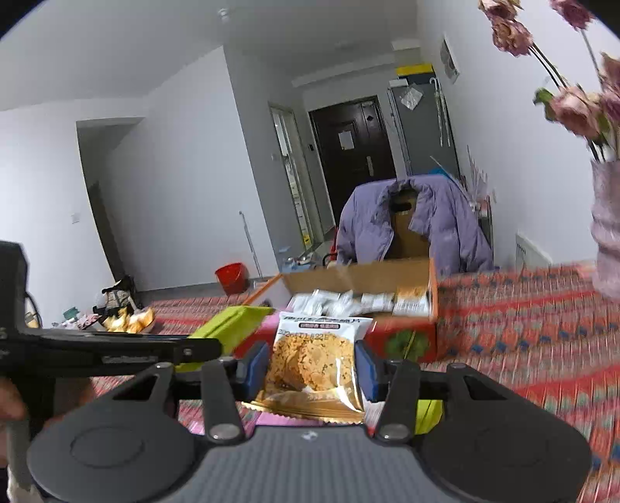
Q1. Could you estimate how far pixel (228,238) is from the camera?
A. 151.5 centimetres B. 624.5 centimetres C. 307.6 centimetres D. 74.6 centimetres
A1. C

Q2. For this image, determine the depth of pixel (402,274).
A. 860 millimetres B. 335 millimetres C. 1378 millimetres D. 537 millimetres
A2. D

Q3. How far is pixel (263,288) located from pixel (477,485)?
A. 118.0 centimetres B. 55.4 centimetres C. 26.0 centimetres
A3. B

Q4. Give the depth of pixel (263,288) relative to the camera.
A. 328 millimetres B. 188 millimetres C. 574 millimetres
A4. C

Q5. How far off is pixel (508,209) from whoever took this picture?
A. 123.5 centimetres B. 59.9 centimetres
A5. A

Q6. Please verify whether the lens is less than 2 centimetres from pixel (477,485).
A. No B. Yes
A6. A

